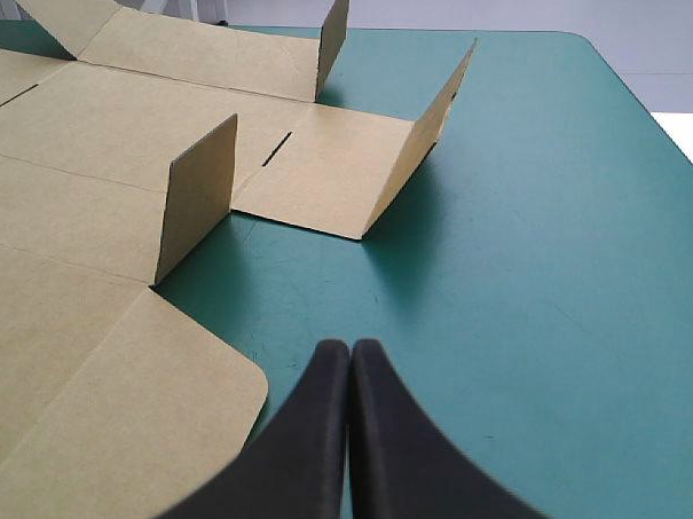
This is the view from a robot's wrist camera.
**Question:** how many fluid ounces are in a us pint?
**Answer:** there are 16 us fluid ounces in a us pint.

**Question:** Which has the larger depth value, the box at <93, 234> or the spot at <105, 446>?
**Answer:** It's the box at <93, 234>.

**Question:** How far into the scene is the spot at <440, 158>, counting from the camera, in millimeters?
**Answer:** It's 487 millimetres away.

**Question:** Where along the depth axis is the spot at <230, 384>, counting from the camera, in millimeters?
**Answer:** That's 311 millimetres.

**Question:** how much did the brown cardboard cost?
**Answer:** can't tell from the photo

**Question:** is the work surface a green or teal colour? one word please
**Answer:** yes

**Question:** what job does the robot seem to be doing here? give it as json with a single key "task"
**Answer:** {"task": "folding a flat cardboard sheet into a box"}

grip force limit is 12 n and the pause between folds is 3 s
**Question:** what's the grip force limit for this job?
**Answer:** 12 n

